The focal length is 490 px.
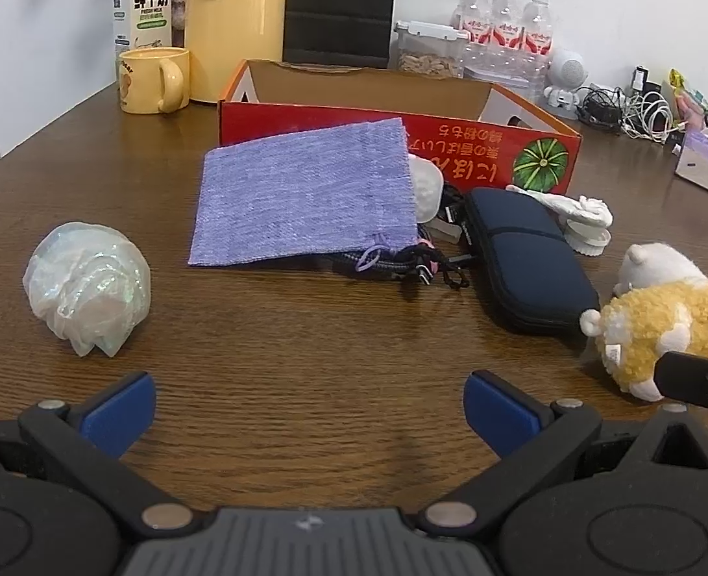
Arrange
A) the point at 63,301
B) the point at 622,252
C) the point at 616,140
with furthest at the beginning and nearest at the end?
1. the point at 616,140
2. the point at 622,252
3. the point at 63,301

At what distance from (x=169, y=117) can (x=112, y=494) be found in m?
0.571

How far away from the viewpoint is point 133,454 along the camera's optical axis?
7.02 inches

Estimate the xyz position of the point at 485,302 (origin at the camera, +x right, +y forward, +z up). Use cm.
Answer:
(8.2, 29.6, -1.0)

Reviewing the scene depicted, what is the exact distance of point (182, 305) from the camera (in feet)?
0.859

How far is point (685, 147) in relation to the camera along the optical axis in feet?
1.993

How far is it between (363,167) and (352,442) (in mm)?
174

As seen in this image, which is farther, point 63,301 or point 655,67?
point 655,67

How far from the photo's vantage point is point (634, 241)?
1.342 ft

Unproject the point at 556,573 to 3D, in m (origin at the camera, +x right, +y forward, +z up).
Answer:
(0.026, 0.049, -0.036)

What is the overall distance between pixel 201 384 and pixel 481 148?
310mm

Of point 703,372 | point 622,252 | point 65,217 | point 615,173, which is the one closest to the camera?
point 703,372

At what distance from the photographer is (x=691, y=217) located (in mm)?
492

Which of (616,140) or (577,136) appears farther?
(616,140)

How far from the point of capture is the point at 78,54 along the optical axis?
2.473 ft

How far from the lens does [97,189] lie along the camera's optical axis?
14.52 inches

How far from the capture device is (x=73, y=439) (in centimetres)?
7.7

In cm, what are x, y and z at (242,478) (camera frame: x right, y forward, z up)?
(-4.3, 18.0, -7.7)

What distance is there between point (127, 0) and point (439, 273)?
0.613 metres

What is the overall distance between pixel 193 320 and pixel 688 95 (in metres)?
1.111

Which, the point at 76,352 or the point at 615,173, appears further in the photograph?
the point at 615,173

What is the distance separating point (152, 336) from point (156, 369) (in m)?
0.024

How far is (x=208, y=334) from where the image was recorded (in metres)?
0.245
